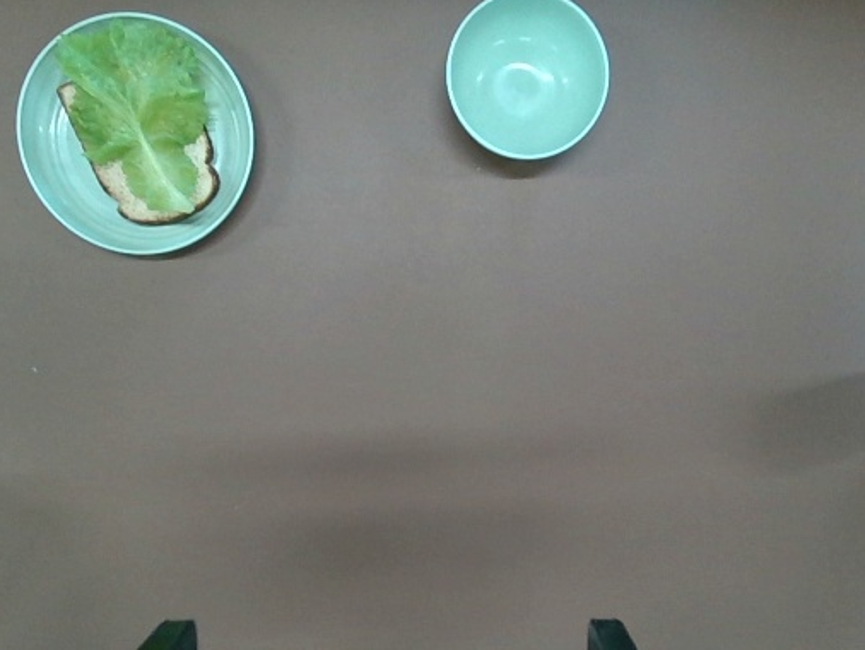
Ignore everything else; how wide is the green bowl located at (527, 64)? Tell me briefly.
I'd say 13.6 cm.
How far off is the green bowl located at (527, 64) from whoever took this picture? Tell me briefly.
57.4 cm from the camera.
